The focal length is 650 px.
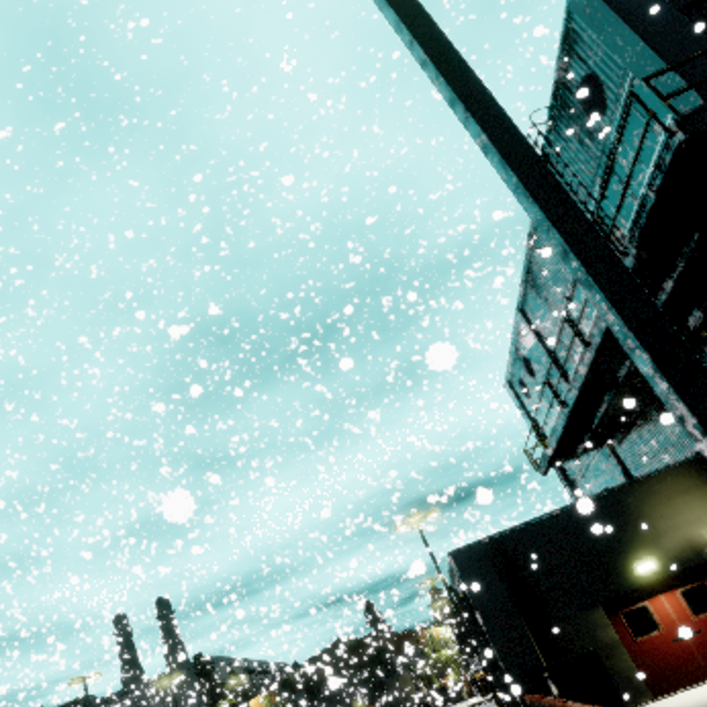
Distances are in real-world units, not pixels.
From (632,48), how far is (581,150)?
14.8ft

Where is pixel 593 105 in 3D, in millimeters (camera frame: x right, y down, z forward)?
(6106, -6496, 19133)

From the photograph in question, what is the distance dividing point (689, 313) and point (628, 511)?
18.2 feet

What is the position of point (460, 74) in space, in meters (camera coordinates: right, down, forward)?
(0.62, -1.74, 4.41)

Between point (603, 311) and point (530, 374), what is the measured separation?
3156 centimetres

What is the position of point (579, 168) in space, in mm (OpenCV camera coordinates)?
(6461, -5420, 21353)

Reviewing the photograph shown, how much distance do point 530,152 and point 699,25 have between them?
31.5 feet

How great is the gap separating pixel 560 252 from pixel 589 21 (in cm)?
1604

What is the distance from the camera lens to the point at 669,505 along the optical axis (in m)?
19.3

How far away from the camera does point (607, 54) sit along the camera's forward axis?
1770 cm

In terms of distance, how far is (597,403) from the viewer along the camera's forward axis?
2249 cm

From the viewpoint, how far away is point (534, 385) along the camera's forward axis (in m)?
34.6

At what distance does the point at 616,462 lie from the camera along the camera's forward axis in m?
28.0

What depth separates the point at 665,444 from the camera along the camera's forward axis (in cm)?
2373

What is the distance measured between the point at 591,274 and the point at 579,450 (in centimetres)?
2469

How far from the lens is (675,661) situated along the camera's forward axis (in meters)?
17.7

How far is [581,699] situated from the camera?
1640cm

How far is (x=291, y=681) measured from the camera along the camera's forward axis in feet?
239
